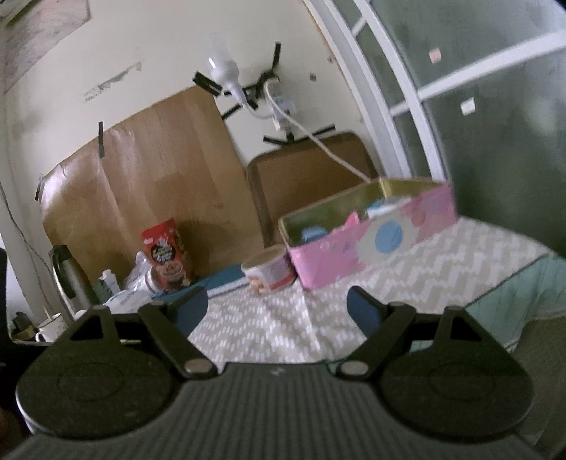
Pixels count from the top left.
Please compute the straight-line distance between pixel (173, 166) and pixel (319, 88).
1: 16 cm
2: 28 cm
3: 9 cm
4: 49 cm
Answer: 4
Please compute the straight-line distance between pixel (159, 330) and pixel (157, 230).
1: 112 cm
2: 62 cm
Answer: 2
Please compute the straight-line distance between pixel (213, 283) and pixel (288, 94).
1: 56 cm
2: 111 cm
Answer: 1
